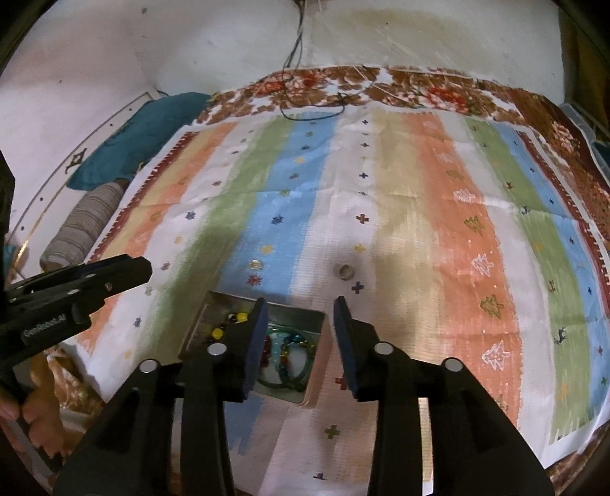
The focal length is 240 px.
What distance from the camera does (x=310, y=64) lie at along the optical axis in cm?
74.7

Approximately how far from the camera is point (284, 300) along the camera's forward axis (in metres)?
0.296

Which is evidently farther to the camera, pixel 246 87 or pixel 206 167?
pixel 246 87

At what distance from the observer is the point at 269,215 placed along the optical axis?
0.395m

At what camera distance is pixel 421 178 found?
14.88 inches

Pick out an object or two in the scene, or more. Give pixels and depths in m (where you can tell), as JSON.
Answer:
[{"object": "tin box", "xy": [320, 324]}, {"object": "striped cloth", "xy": [438, 228], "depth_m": 0.308}]

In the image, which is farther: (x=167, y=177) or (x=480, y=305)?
(x=167, y=177)

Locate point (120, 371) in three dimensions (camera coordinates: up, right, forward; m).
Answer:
(-0.193, -0.293, 0.248)

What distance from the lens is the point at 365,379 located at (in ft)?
0.225

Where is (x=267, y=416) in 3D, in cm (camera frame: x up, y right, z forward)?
(-17.9, -4.0, 20.3)

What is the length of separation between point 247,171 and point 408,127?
1.358 feet

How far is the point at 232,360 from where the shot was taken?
2.85 inches

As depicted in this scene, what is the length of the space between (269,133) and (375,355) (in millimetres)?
637

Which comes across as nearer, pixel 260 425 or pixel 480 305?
pixel 260 425

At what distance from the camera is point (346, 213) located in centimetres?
35.9

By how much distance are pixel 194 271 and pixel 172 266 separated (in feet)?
0.185

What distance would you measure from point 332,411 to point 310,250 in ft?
0.703

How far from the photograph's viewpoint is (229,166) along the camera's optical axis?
0.524m
